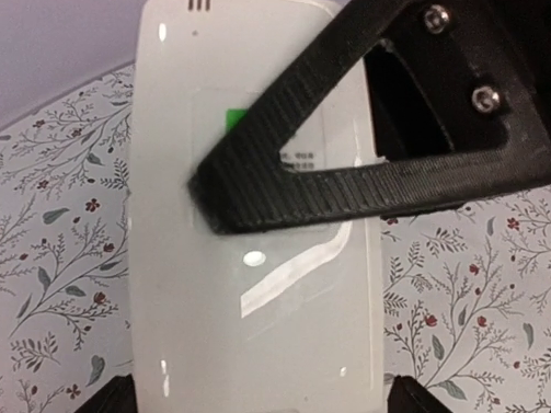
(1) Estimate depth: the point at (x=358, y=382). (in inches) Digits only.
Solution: 2.9
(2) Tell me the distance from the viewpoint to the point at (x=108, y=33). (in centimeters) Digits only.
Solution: 50.3
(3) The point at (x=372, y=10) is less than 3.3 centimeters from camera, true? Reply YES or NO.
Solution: NO
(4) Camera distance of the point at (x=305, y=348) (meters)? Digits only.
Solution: 0.071
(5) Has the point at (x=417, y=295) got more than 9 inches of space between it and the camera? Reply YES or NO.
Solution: YES
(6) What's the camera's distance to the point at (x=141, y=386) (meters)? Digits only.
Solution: 0.064
